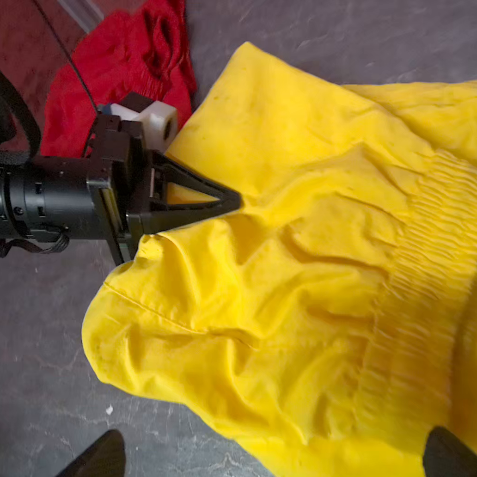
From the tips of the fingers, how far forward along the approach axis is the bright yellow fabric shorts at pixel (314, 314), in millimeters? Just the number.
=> 99
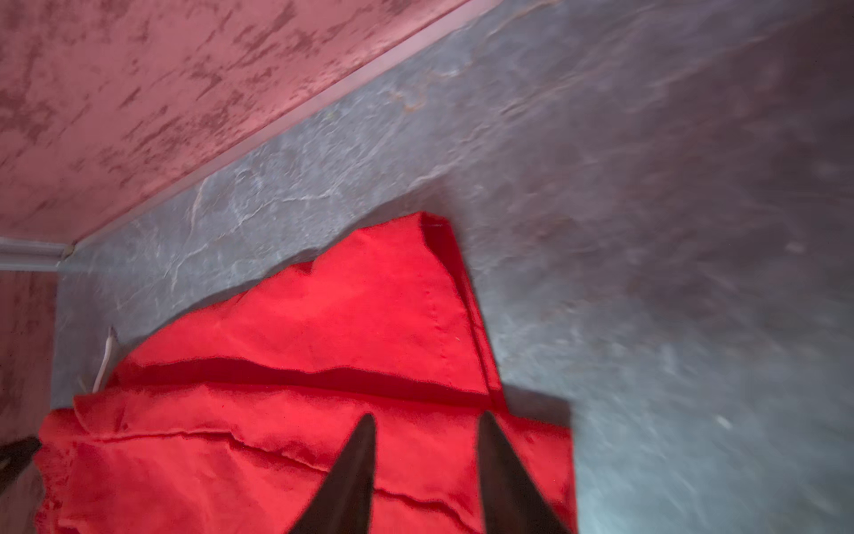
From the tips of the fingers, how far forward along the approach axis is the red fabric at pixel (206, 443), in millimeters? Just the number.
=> 82
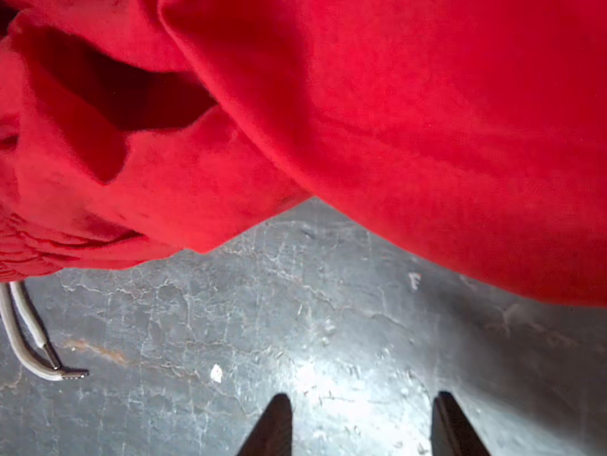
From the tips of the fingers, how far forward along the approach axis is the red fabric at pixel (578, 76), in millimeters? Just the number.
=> 41
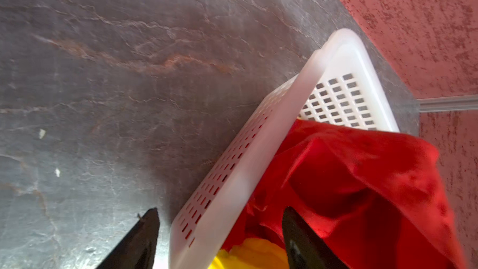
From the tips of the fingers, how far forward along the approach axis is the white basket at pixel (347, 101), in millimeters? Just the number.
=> 119
